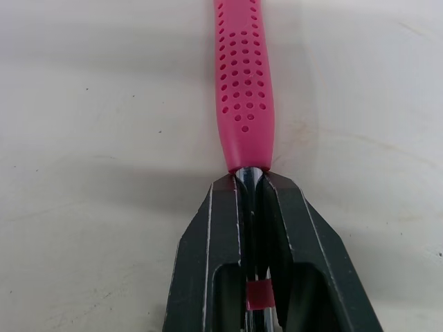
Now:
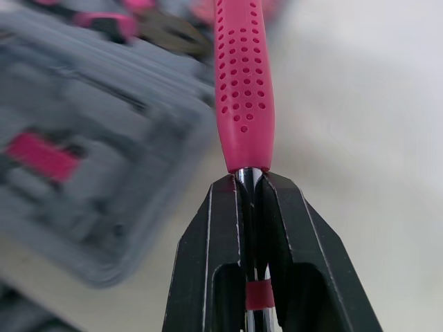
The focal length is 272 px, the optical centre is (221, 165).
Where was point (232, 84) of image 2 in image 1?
moved
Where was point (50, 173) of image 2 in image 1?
out of view
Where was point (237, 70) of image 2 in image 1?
moved
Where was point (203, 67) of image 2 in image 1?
out of view
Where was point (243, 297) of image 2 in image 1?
on the gripper
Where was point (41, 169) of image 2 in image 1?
out of view
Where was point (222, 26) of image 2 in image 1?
moved
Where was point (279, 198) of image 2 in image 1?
on the gripper
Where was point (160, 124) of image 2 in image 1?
out of view
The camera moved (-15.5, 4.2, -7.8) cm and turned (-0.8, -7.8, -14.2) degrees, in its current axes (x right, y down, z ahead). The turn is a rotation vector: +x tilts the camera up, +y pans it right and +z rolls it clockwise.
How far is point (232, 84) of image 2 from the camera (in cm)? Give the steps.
In image 1: it moved, so can't triangulate
Estimated depth: about 10.2 cm
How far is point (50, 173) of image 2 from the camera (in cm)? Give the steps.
In image 1: out of view, so can't triangulate
Estimated depth: about 15.9 cm
